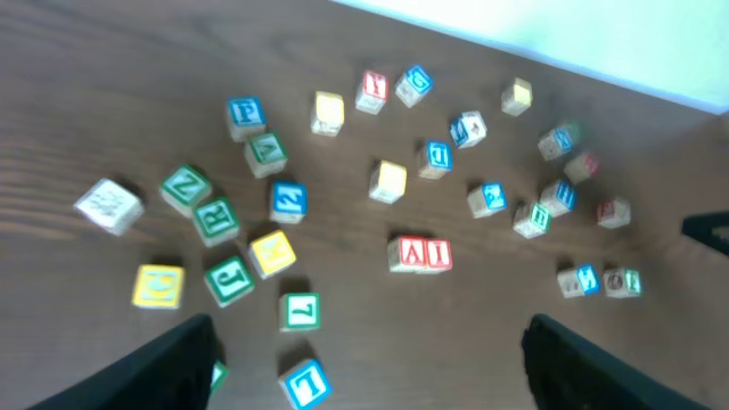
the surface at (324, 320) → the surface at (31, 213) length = 10 inches
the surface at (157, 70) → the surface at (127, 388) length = 15 inches
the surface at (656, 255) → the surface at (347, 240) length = 20 inches
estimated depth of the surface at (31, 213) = 11 inches
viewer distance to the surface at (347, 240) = 15 inches
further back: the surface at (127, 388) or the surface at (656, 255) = The surface at (656, 255)
